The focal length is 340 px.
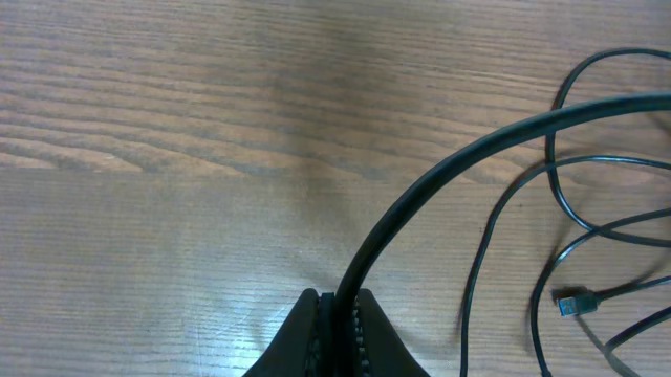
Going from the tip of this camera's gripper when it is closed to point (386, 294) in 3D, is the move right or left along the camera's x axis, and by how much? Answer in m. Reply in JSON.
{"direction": "right", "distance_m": 0.036}

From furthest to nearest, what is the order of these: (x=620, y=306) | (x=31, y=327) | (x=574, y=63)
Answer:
(x=574, y=63) → (x=620, y=306) → (x=31, y=327)

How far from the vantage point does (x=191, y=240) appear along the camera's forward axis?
0.243 meters

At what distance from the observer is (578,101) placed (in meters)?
0.282

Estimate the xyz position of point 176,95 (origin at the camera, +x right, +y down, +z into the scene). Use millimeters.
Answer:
(-121, -70, 254)

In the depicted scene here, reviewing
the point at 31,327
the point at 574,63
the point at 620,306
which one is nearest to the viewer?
the point at 31,327

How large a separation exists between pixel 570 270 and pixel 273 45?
29.3 cm

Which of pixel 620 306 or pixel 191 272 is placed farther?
pixel 620 306

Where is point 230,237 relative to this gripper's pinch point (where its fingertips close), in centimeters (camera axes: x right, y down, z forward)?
(-7.7, 0.1, 15.0)

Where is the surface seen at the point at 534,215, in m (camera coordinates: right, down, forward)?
(0.155, 0.021, 0.267)

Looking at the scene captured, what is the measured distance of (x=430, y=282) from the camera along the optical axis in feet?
0.834

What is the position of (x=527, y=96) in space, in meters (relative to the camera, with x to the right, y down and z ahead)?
(0.156, -0.076, 0.279)

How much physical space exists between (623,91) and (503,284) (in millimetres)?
196

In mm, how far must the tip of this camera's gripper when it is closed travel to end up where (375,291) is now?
163

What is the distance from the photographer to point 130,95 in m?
0.251

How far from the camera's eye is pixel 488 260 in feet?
0.853

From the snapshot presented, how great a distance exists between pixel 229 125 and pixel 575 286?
0.295 meters

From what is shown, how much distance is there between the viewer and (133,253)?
0.238 metres

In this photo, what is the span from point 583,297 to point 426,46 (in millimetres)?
233

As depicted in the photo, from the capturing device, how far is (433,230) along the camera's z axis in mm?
259

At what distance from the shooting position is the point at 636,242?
0.893 feet

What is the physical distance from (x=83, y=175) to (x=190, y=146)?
7.7 centimetres

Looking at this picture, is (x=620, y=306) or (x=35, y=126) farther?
(x=620, y=306)

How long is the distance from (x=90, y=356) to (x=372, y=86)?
0.914 feet

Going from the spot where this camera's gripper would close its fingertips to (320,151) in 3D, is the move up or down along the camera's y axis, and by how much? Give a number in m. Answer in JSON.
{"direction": "up", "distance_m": 0.062}

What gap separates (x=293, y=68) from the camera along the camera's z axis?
0.264m
